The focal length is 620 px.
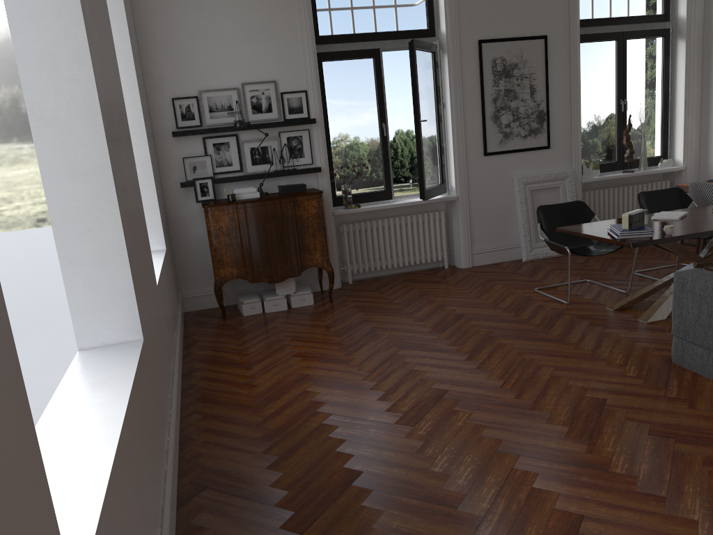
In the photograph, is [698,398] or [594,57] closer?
[698,398]

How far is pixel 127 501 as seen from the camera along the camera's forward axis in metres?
1.95

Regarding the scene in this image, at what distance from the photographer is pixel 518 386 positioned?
4.14 m

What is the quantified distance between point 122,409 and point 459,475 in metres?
1.75

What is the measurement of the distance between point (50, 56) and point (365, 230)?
5070mm

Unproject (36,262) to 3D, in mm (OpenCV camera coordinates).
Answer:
(-7349, -414, 14180)

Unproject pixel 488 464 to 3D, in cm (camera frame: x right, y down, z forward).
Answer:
(69, 96, 324)

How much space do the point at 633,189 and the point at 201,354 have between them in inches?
240

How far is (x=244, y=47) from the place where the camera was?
21.4 ft

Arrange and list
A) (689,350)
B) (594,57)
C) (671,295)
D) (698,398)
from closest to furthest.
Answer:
(698,398) < (689,350) < (671,295) < (594,57)

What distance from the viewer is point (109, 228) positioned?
2849 millimetres

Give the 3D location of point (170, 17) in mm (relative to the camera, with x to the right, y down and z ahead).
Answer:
(-1889, -2685, 6284)

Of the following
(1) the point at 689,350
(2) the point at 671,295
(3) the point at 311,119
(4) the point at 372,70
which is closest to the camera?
(1) the point at 689,350

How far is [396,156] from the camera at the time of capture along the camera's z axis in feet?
34.9

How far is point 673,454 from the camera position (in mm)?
3153

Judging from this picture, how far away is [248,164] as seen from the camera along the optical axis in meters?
6.74

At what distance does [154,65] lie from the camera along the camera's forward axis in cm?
633

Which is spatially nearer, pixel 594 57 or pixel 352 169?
pixel 352 169

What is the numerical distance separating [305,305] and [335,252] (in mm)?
858

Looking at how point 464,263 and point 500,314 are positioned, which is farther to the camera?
point 464,263

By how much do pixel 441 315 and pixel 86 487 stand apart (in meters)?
4.45

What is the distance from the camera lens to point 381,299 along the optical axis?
6.63 metres

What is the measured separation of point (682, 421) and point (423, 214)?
4.52 m
